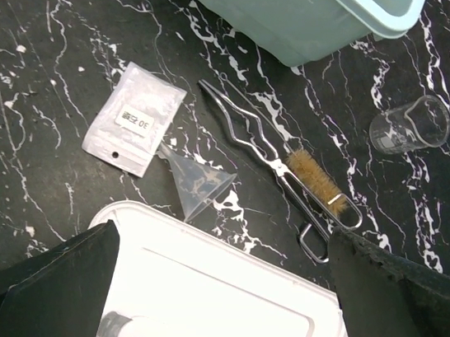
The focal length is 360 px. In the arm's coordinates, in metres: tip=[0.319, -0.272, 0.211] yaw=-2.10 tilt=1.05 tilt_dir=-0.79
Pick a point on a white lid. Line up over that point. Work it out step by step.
White lid: at (233, 321)
Going straight down, the gripper lands at: (138, 230)
Offset right in the picture: about 0.095 m
Offset up in the picture: about -0.089 m
Picture right, in the arm's axes = (cos(yaw), sin(yaw)) = (cos(-2.10), sin(-2.10)) = (-0.505, -0.863)
Picture up, in the arm's axes = (-sin(yaw), cos(yaw)) = (0.863, -0.505)
Move = offset right * picture right + offset up * picture up = 0.095 * (-0.505, -0.863) + (-0.089) * (0.863, -0.505) = (-0.125, -0.037) m
Goal = tip + move = (0.319, -0.272) + (-0.125, -0.037) = (0.194, -0.309) m
Length of the move = sqrt((-0.125)^2 + (-0.037)^2) = 0.130 m
Already lined up (within 0.02 m)? 0.130 >= 0.02, so no
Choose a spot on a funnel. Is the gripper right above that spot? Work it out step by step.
Funnel: at (202, 181)
Going straight down, the gripper lands at: (138, 230)
Offset right in the picture: about 0.060 m
Offset up in the picture: about 0.046 m
Picture right, in the arm's axes = (cos(yaw), sin(yaw)) = (cos(-2.10), sin(-2.10)) = (-0.505, -0.863)
Picture up, in the arm's axes = (-sin(yaw), cos(yaw)) = (0.863, -0.505)
Move = offset right * picture right + offset up * picture up = 0.060 * (-0.505, -0.863) + 0.046 * (0.863, -0.505) = (0.009, -0.075) m
Goal = tip + move = (0.319, -0.272) + (0.009, -0.075) = (0.328, -0.347) m
Length of the move = sqrt(0.009^2 + (-0.075)^2) = 0.076 m
Lined up (within 0.02 m)? 0.076 >= 0.02, so no
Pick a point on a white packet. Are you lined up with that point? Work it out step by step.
White packet: at (133, 119)
Going straight down, the gripper lands at: (138, 230)
Offset right in the picture: about -0.009 m
Offset up in the picture: about 0.098 m
Picture right, in the arm's axes = (cos(yaw), sin(yaw)) = (cos(-2.10), sin(-2.10)) = (-0.505, -0.863)
Picture up, in the arm's axes = (-sin(yaw), cos(yaw)) = (0.863, -0.505)
Move = offset right * picture right + offset up * picture up = -0.009 * (-0.505, -0.863) + 0.098 * (0.863, -0.505) = (0.089, -0.042) m
Goal = tip + move = (0.319, -0.272) + (0.089, -0.042) = (0.408, -0.314) m
Length of the move = sqrt(0.089^2 + (-0.042)^2) = 0.098 m
Lined up (within 0.02 m)? 0.098 >= 0.02, so no
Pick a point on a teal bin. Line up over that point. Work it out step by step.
Teal bin: at (301, 21)
Going straight down, the gripper lands at: (138, 230)
Offset right in the picture: about 0.118 m
Offset up in the picture: about 0.180 m
Picture right, in the arm's axes = (cos(yaw), sin(yaw)) = (cos(-2.10), sin(-2.10)) = (-0.505, -0.863)
Picture up, in the arm's axes = (-sin(yaw), cos(yaw)) = (0.863, -0.505)
Move = offset right * picture right + offset up * picture up = 0.118 * (-0.505, -0.863) + 0.180 * (0.863, -0.505) = (0.096, -0.193) m
Goal = tip + move = (0.319, -0.272) + (0.096, -0.193) = (0.415, -0.465) m
Length of the move = sqrt(0.096^2 + (-0.193)^2) = 0.216 m
Already lined up (within 0.02 m)? 0.216 >= 0.02, so no
